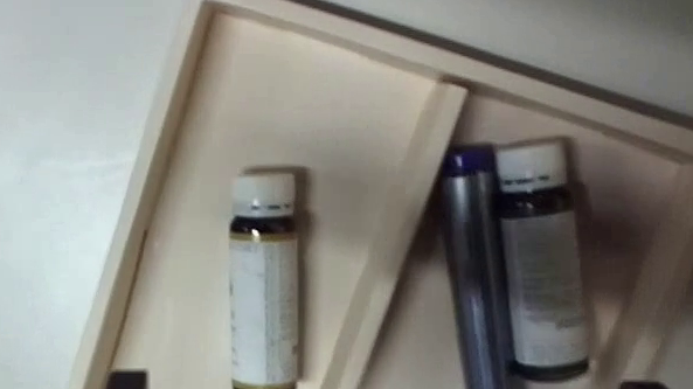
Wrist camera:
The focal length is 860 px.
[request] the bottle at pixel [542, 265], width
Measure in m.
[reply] Approximately 0.025 metres.
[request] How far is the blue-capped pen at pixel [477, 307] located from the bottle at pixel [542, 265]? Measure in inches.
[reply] Around 1.0 inches.
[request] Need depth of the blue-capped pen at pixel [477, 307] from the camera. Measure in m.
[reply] 0.293 metres.
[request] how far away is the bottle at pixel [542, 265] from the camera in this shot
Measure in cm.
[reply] I'd estimate 28.3 centimetres.
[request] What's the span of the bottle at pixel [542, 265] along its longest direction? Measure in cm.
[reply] Looks like 8.0 centimetres.
